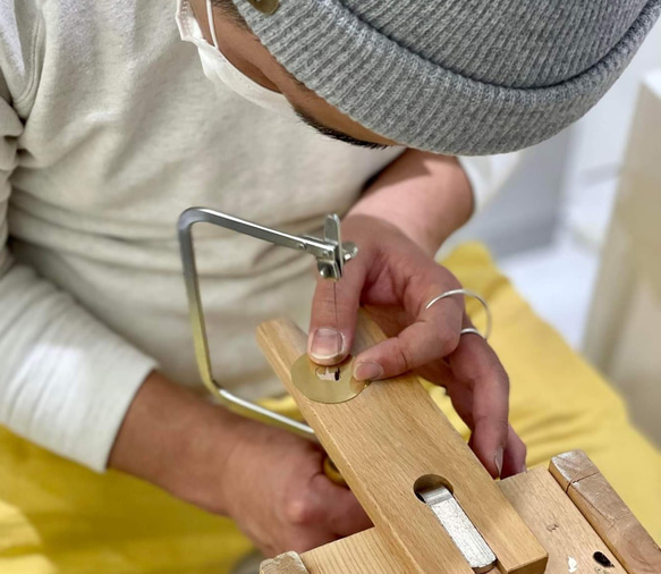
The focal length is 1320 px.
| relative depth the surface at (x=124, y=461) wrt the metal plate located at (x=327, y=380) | 6.0 in |
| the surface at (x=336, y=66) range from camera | 26.4 in |
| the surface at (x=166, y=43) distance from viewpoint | 32.1 in |
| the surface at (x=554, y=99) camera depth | 27.0 in |
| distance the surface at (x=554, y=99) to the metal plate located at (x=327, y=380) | 8.3 in |
